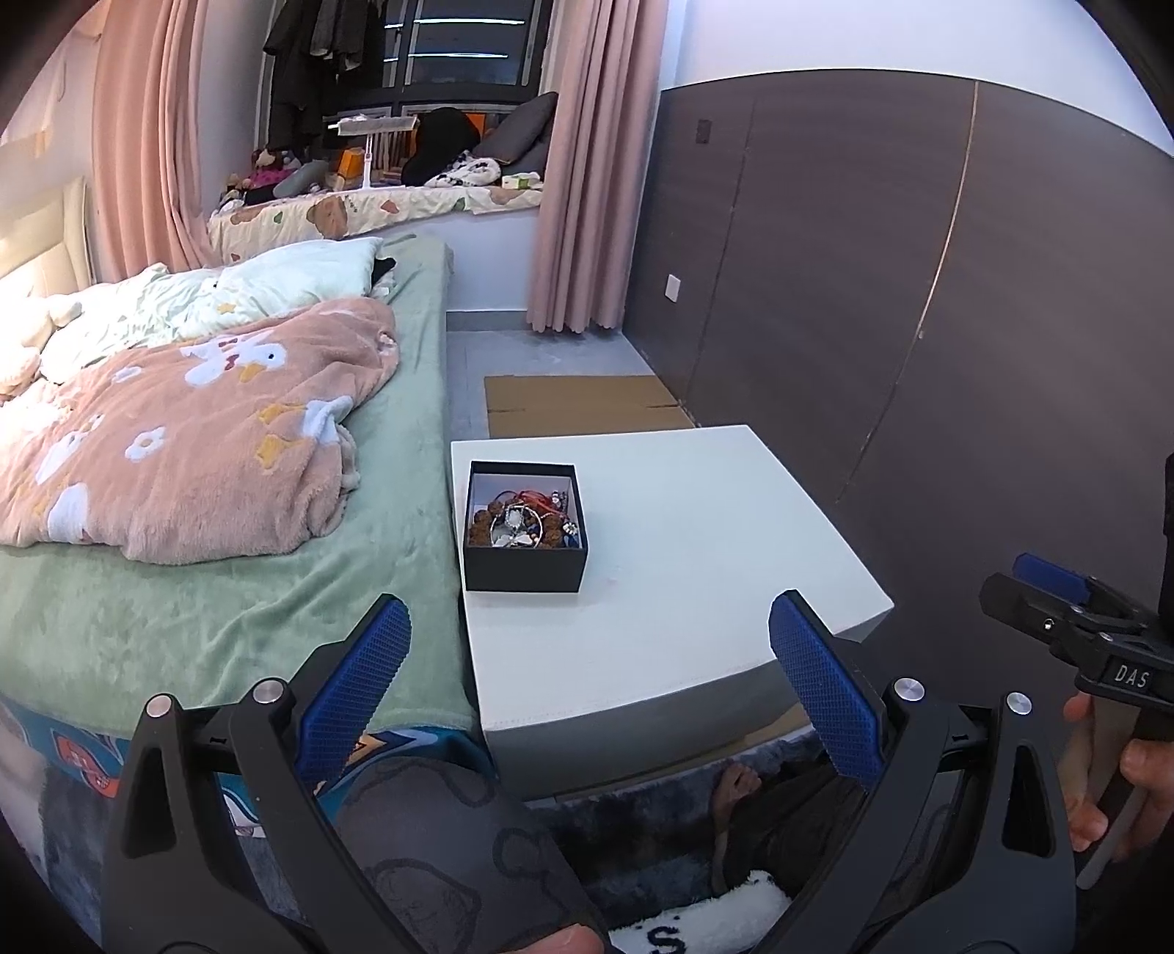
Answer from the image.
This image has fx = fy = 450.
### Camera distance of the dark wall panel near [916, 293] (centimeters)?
64.3

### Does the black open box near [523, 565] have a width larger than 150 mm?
no

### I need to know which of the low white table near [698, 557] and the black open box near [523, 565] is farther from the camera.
low white table

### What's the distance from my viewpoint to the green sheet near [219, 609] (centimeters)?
31.2

